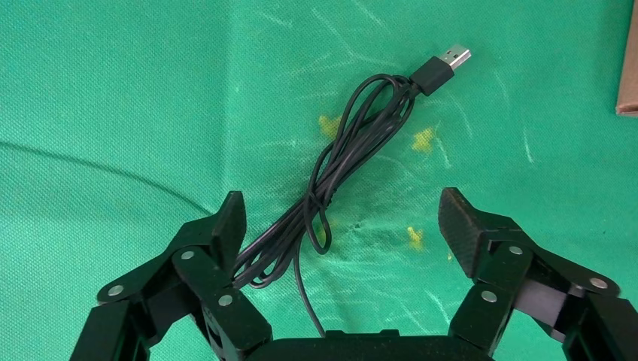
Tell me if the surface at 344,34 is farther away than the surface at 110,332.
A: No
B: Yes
B
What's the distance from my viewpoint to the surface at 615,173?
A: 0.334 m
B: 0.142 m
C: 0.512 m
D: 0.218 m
D
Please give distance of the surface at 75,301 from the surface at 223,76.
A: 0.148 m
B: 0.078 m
A
